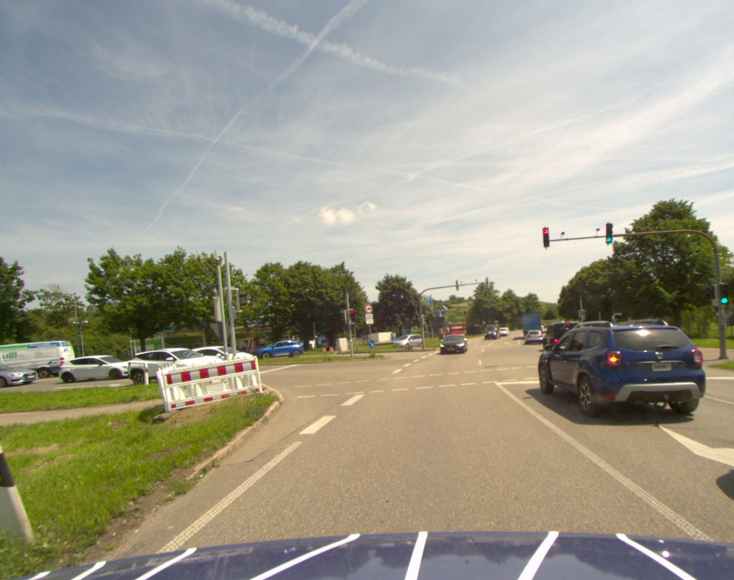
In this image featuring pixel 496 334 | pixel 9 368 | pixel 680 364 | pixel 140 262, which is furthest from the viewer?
pixel 496 334

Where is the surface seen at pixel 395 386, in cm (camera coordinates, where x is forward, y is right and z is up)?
(1266, 102, -323)

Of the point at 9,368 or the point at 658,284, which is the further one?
the point at 658,284

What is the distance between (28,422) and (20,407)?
459 cm

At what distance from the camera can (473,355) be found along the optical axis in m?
24.8

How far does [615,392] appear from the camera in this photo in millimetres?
5311

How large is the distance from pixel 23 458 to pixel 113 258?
40.9 metres

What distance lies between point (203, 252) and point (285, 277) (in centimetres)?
916

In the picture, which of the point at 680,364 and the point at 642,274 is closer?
the point at 680,364

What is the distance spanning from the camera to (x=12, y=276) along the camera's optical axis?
4064cm

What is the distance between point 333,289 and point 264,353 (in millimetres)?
16540

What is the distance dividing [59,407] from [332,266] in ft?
139

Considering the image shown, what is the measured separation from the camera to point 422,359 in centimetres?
2407

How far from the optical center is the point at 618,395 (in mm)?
5270

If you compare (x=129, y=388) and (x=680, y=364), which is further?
(x=129, y=388)

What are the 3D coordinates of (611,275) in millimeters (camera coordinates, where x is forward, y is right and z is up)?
(39723, 27272, 1742)

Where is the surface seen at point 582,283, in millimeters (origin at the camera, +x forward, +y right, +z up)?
(45657, 27347, 966)

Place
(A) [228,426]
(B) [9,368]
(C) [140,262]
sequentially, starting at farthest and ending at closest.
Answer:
(C) [140,262] > (B) [9,368] > (A) [228,426]

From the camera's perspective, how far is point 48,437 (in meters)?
10.0

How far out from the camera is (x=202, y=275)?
148 ft

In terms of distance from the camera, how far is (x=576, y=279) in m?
47.4

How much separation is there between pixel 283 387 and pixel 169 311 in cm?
3690

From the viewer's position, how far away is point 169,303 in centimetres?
4365
